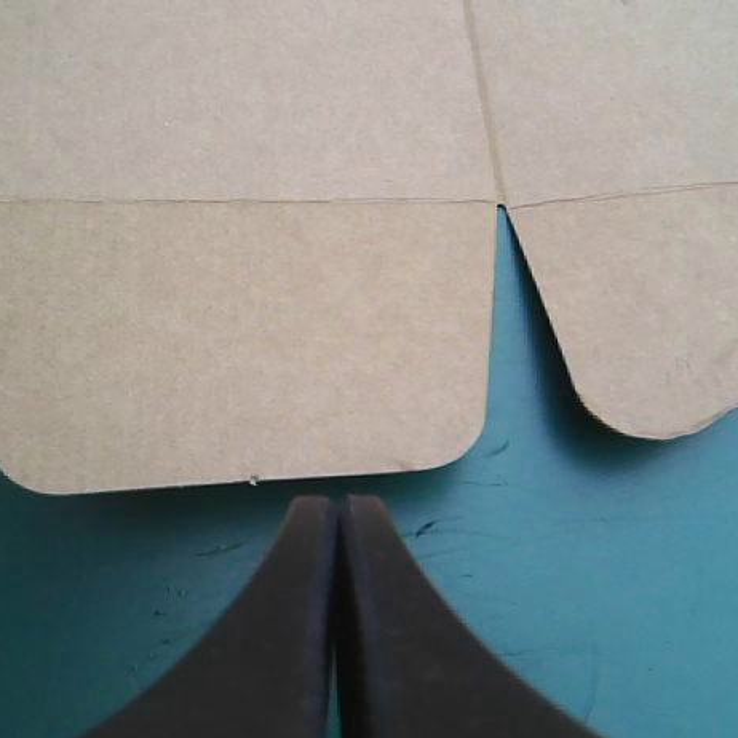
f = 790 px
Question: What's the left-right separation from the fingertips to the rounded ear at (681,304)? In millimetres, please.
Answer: Right by 110 mm.

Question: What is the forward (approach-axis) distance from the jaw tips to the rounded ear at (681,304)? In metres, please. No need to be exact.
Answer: 0.14 m.

